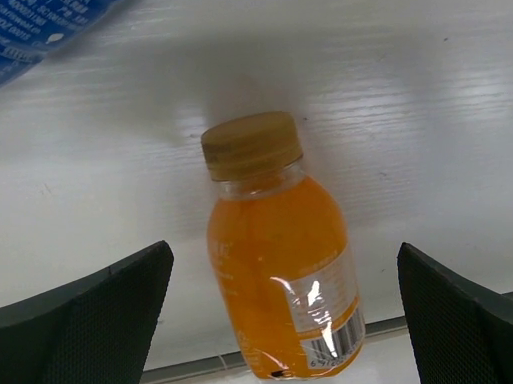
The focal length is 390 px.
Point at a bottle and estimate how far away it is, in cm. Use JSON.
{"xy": [276, 231], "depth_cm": 15.4}
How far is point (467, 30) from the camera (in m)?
0.18
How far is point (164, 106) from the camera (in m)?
0.17
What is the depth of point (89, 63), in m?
0.15
